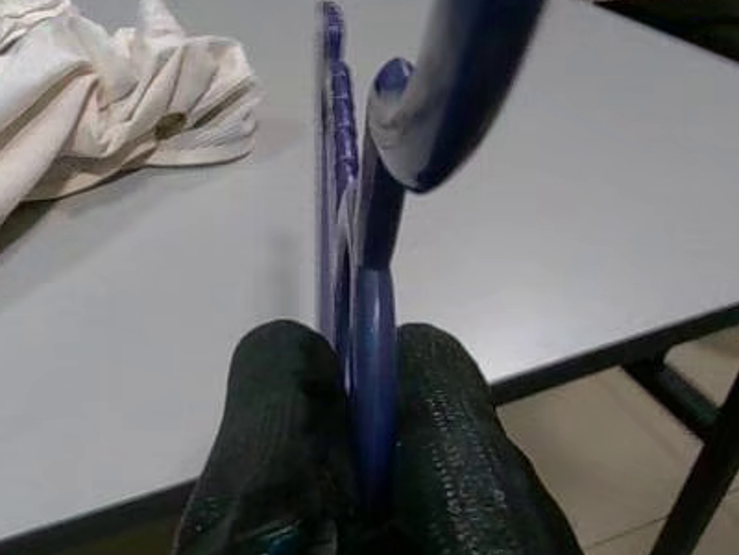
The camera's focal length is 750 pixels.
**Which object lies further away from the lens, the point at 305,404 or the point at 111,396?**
the point at 111,396

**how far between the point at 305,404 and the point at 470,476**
0.017 meters

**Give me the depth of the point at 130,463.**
0.263 meters

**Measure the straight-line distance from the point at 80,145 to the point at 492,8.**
0.388 meters

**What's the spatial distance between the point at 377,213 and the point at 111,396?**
0.245 meters

